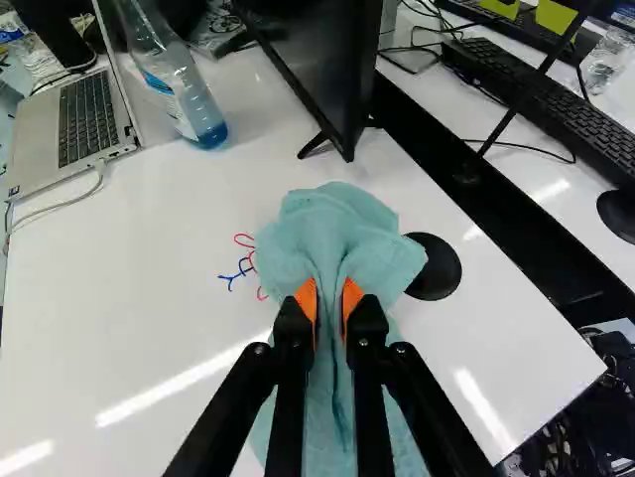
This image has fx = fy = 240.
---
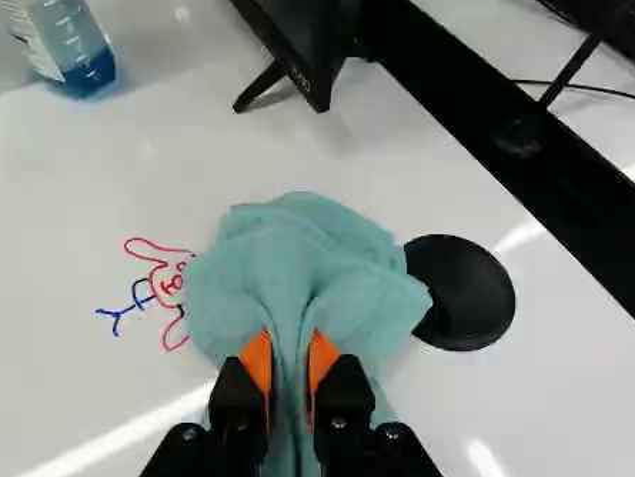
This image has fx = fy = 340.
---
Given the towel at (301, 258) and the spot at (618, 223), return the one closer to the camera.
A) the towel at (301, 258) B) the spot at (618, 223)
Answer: A
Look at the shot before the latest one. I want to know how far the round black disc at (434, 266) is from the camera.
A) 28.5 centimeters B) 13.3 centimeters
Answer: A
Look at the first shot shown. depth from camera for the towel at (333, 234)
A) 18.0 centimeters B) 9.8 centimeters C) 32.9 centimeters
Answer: A
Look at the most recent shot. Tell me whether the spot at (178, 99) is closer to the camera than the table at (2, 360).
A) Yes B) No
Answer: B
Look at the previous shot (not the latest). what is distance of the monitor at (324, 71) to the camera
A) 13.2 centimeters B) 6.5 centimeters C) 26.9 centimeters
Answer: C
